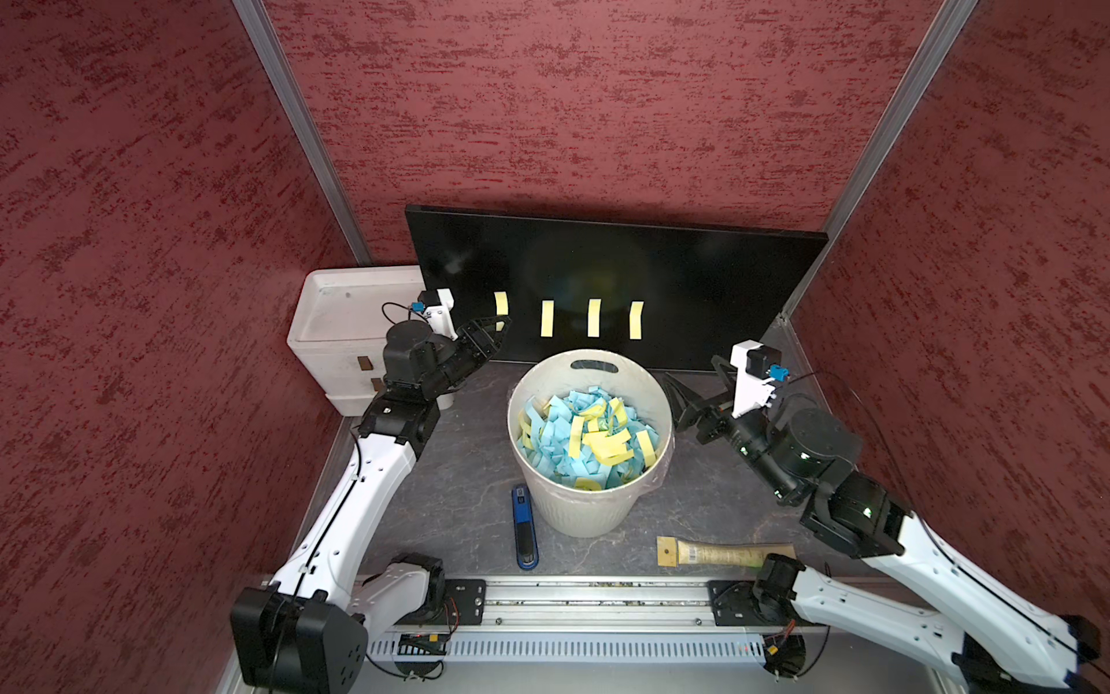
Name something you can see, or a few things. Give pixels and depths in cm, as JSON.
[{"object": "blue black utility knife", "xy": [522, 510], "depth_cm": 83.0}]
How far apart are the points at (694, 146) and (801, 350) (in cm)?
66.9
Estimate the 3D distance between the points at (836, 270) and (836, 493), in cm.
80.0
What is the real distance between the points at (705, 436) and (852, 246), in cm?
76.9
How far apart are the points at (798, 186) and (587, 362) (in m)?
0.68
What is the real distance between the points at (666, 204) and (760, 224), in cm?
25.4
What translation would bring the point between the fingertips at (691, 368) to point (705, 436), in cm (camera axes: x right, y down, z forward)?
-0.2, 8.3, -7.0
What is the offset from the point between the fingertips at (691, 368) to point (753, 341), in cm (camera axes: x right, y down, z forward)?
4.9, -3.9, -9.5
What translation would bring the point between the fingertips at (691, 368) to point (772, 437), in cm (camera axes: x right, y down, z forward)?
6.7, 7.7, -10.4
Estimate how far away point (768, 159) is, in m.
0.93
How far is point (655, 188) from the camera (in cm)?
98.1
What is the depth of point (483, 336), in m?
0.65
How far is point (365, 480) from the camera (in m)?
0.47
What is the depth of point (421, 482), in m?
0.90
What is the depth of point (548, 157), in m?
0.92
